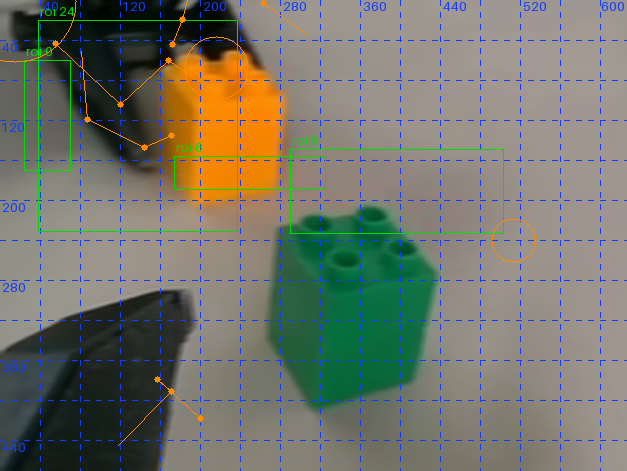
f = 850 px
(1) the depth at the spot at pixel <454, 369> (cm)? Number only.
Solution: 24.3
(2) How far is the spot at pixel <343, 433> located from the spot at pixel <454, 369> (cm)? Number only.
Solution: 4.2
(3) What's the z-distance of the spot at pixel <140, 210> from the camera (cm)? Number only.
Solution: 29.2
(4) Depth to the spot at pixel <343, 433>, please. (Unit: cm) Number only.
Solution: 22.1
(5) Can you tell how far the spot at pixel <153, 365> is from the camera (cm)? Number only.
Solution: 9.4
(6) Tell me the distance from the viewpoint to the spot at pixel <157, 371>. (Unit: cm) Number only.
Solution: 9.5
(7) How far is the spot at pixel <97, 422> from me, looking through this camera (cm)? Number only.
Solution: 7.9
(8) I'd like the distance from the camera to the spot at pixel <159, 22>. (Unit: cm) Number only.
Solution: 34.5
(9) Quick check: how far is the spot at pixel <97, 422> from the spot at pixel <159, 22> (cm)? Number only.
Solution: 28.7
